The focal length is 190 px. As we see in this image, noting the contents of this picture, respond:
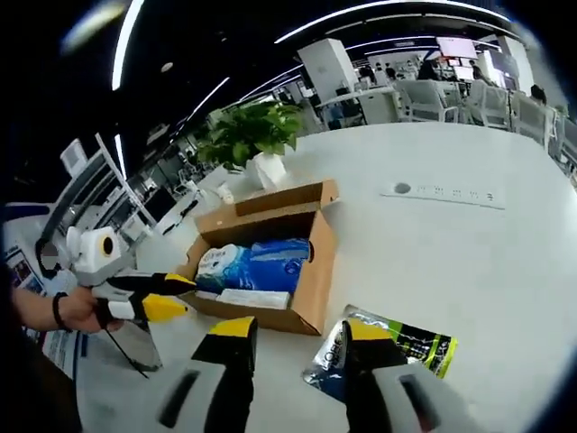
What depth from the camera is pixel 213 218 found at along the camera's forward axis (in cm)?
44.4

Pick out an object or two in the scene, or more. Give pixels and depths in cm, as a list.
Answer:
- potted plant (257, 135): 53.2 cm
- table power strip (442, 192): 30.3 cm
- green-and-black foil pouch (418, 342): 15.8 cm
- open cardboard shoe box (315, 271): 23.0 cm
- white-and-blue tissue pack (216, 261): 33.0 cm
- blue soft pack (275, 257): 28.2 cm

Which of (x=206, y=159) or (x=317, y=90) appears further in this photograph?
(x=317, y=90)

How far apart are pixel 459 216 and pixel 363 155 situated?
38.5 centimetres

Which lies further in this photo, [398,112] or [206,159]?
[398,112]

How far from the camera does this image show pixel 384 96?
2.142 metres

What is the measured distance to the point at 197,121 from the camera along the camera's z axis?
16.250ft

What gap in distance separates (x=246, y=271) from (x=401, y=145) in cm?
59.5

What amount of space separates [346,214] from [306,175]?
10.69 inches

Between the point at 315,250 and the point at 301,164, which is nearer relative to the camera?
the point at 315,250

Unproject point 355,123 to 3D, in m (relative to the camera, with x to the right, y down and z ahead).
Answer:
(1.241, -2.351, 3.483)

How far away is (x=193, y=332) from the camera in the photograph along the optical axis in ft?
0.996

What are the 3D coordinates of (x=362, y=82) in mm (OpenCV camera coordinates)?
(1521, -3518, 3244)

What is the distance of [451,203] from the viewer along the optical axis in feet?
0.905

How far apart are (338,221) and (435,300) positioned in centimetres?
24.0

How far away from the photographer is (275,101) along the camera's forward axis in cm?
50.1

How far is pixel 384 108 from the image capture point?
89.71 inches

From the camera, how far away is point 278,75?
4.527 m
